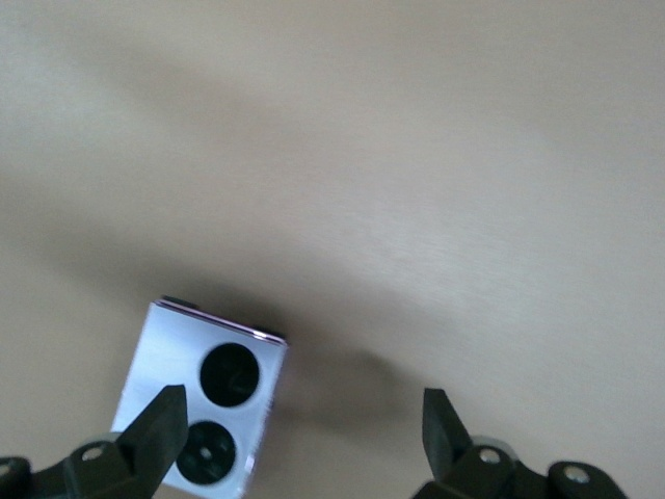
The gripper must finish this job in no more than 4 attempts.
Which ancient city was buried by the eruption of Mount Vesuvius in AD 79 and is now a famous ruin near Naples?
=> Pompeii
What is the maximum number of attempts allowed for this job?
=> 4 attempts
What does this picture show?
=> A pale, silvery rectangular object with round black circles on its face sits against a plain beige surface, with black gripper fingers at the bottom of the view.
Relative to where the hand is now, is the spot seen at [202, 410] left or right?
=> left
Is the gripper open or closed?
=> Open
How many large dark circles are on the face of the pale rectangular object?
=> Two
